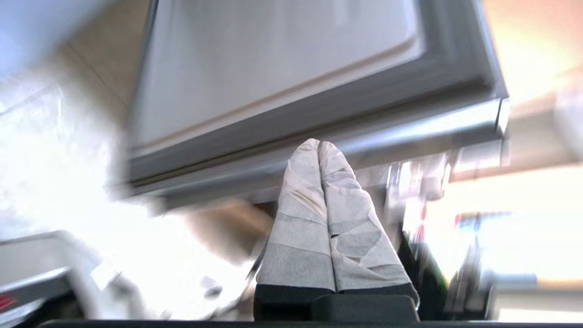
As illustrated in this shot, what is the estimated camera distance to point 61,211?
2.629 ft

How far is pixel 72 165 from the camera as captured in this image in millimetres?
833

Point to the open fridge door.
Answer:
(282,91)

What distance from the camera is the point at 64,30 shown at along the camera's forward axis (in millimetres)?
618

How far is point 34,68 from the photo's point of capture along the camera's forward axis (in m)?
0.70

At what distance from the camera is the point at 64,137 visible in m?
0.82

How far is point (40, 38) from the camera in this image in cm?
58.4
